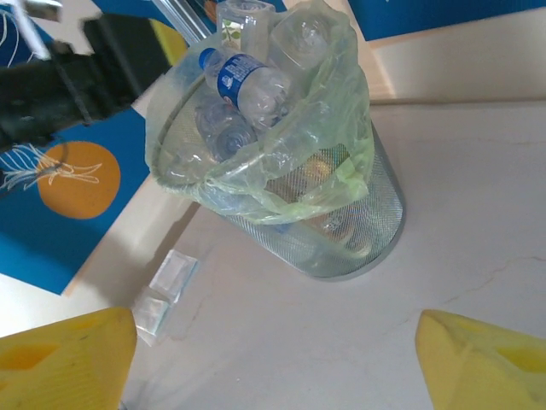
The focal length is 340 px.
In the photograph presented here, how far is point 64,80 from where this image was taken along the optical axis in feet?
0.839

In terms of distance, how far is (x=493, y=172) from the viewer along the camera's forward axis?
1.492 ft

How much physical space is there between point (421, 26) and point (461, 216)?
28.8cm

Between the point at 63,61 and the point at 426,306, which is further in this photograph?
the point at 426,306

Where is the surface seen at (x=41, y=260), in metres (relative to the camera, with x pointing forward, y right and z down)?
(0.664, -0.460, 0.110)

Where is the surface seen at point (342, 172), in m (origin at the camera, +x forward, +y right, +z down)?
(0.341, 0.072, -0.033)

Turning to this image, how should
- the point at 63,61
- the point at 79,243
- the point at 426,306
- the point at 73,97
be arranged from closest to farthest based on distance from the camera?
the point at 63,61 → the point at 73,97 → the point at 426,306 → the point at 79,243

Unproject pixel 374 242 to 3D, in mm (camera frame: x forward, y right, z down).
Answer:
(446, 137, 49)

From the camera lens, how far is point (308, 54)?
0.336 m

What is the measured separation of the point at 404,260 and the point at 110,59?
41.2cm

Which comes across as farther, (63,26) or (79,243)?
(79,243)

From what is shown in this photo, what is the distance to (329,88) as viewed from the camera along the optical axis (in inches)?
10.91

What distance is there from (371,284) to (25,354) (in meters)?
0.446

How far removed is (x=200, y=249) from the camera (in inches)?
28.66

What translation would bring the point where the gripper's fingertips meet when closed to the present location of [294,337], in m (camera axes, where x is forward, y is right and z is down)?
(0.393, 0.033, 0.160)

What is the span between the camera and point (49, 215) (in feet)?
2.164

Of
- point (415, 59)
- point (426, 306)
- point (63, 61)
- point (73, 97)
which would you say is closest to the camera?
point (63, 61)

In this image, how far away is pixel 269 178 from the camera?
0.988 ft

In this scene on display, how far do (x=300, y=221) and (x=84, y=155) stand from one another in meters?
0.532

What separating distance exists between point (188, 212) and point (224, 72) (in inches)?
21.82

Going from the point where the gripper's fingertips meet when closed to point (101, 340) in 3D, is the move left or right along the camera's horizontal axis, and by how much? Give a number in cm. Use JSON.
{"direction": "left", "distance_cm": 4.1}

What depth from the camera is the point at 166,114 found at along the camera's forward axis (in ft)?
1.477

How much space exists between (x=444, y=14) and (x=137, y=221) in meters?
0.710

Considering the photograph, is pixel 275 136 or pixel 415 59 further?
pixel 415 59

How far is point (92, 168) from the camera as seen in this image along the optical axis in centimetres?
69.7

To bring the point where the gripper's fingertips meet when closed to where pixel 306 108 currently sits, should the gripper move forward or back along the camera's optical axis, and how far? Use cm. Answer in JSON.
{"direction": "forward", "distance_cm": 18.3}

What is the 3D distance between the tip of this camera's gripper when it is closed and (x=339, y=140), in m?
0.245
